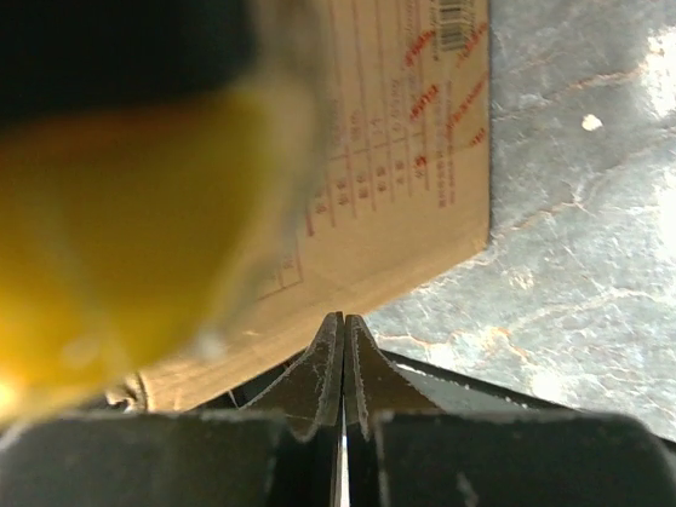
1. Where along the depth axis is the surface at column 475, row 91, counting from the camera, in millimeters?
About 213 millimeters.
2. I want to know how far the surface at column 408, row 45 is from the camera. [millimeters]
About 185 millimeters.
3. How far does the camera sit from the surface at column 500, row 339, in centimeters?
About 27.7 centimeters.
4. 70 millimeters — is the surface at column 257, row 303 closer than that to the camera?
Nope.
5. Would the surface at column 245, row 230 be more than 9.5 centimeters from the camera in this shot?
Yep.
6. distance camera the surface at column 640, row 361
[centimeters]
About 21.1 centimeters.
